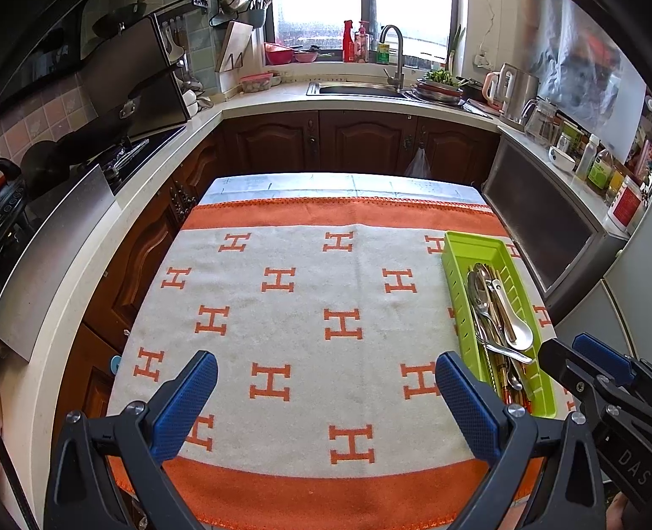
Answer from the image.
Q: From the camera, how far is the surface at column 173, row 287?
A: 0.353 metres.
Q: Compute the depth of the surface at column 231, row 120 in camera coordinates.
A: 0.789 metres.
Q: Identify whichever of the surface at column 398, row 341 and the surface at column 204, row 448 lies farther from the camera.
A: The surface at column 398, row 341.
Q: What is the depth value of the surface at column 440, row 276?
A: 0.371 metres.
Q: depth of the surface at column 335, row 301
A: 0.341 metres.
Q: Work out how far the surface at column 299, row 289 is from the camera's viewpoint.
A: 0.355 metres.
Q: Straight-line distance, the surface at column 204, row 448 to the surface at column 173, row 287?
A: 0.244 metres.
